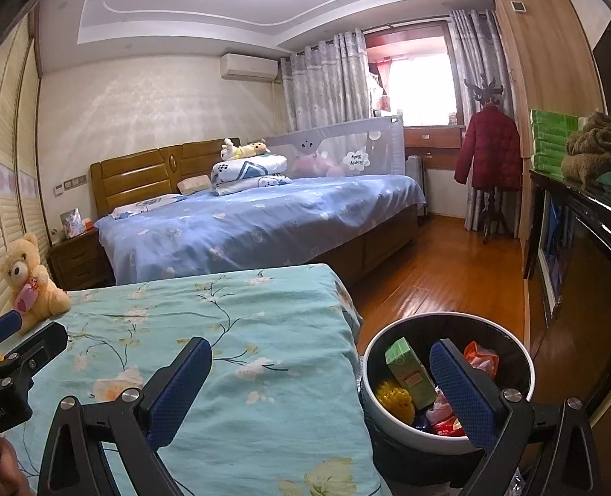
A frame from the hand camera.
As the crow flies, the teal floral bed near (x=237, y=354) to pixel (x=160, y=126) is 2.621 m.
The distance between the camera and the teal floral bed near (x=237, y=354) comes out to 0.263 m.
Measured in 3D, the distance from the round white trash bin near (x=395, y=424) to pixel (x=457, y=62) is 2.635 m.
